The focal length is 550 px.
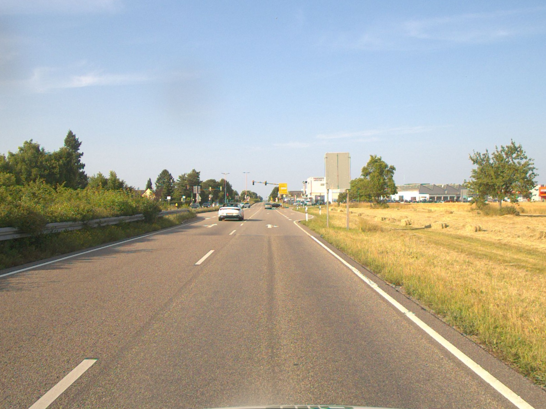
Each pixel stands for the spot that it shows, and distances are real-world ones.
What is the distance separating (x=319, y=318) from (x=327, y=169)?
24.9m

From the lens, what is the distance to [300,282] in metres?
10.6

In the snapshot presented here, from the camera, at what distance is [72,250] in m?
16.4

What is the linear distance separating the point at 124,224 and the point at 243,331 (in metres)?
18.8

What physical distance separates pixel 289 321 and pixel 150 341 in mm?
1866

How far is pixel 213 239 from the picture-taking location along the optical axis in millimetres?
22209

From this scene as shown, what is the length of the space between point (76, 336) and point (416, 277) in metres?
6.70

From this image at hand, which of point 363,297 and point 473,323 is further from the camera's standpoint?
point 363,297

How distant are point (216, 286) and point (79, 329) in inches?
146

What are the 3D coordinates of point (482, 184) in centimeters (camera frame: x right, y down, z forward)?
(1877, -166, 4908)

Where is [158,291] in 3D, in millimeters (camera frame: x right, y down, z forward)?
(-1935, 1405, 9317)

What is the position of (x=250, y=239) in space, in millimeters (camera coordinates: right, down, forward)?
(-925, 1350, 22533)

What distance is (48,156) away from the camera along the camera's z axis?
7193 cm

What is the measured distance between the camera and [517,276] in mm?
13060

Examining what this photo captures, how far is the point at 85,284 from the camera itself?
992cm

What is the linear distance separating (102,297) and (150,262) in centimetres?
509

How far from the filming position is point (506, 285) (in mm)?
10746

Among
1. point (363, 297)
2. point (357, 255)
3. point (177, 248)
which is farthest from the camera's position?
point (177, 248)

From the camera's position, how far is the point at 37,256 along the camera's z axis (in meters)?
14.5

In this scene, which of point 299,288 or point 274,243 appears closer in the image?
point 299,288

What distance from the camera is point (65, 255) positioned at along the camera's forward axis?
1524 cm

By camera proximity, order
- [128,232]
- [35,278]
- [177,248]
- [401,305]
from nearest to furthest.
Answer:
1. [401,305]
2. [35,278]
3. [177,248]
4. [128,232]

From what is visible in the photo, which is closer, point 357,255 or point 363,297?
point 363,297
